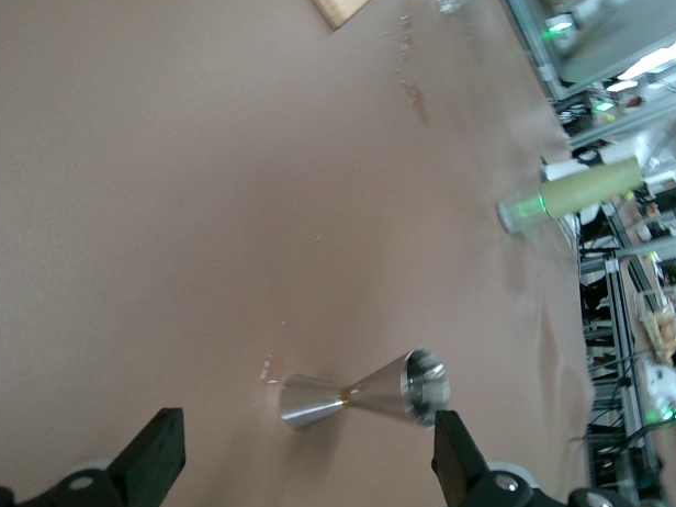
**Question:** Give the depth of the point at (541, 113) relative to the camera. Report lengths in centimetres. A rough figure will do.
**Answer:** It's 149 centimetres away.

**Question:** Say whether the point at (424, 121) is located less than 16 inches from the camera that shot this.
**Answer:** no

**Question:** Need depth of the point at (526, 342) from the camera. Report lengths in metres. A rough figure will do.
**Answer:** Looks like 0.73 metres.

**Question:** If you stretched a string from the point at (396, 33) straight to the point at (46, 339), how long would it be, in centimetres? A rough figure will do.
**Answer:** Just about 68 centimetres.

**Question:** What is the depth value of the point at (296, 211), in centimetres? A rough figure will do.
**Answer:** Looks like 39 centimetres.

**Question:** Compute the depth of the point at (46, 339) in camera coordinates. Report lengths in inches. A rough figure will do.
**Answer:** Estimated at 9 inches.

